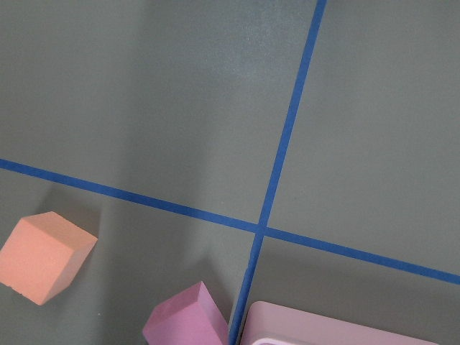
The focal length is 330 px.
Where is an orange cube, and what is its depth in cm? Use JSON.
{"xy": [45, 251], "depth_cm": 31.0}
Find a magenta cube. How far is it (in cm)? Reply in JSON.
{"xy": [189, 319], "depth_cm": 31.0}
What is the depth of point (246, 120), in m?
0.366
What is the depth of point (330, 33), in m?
0.365
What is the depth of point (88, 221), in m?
0.367
